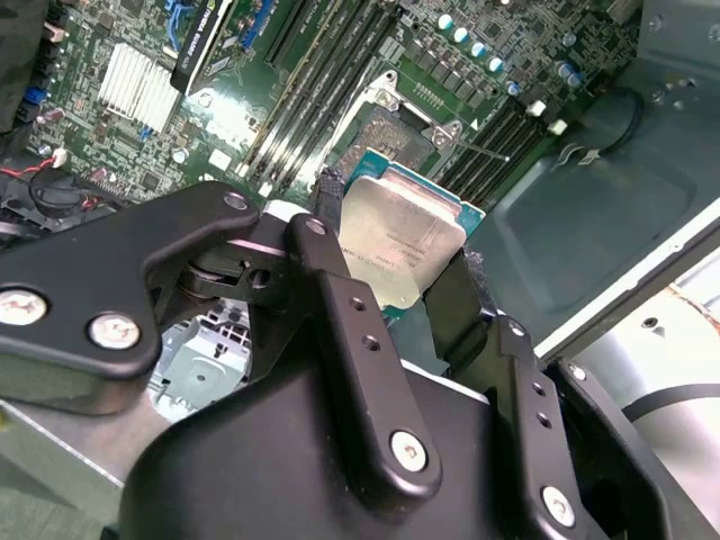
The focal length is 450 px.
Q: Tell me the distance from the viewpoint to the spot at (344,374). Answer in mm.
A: 70 millimetres
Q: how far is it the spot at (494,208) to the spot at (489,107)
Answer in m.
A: 0.075 metres
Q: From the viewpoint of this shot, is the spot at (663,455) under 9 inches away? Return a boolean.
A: false
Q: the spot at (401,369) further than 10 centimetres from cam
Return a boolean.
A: false
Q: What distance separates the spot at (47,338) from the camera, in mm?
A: 55 millimetres
